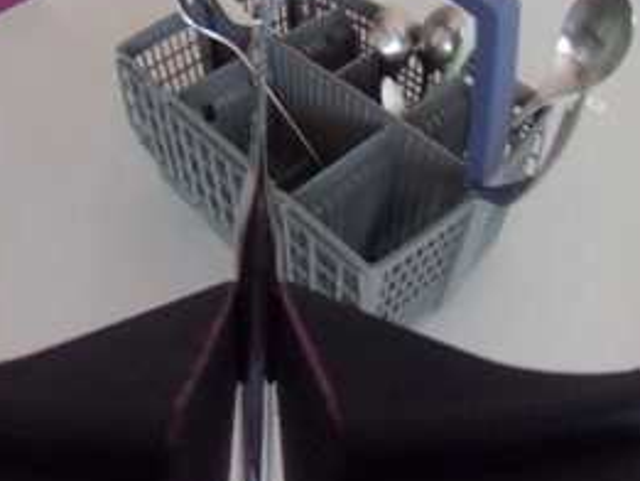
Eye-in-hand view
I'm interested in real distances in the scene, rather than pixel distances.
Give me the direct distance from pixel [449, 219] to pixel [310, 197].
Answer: 6.6 cm.
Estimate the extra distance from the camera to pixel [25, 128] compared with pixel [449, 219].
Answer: 20.4 cm.
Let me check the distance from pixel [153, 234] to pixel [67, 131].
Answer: 14.8 cm.
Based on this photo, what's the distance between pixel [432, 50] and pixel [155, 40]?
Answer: 17.4 cm.
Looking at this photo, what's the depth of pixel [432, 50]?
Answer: 31.0 cm.
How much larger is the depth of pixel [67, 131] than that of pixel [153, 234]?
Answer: 6.2 cm.
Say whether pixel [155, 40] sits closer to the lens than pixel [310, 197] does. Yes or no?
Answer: No.
